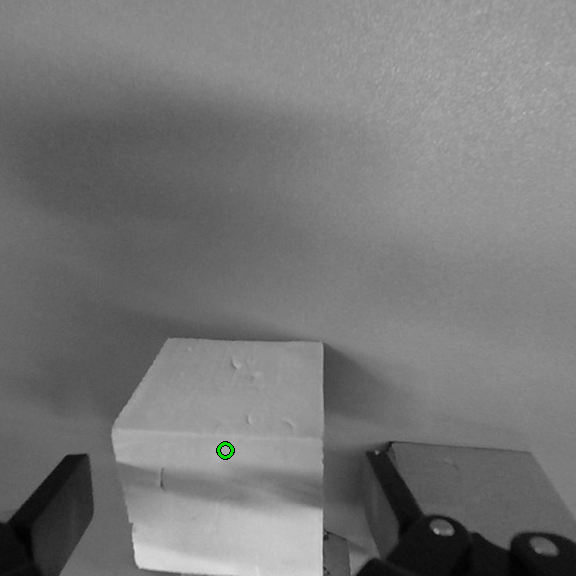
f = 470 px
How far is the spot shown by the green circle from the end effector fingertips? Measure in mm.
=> 33 millimetres
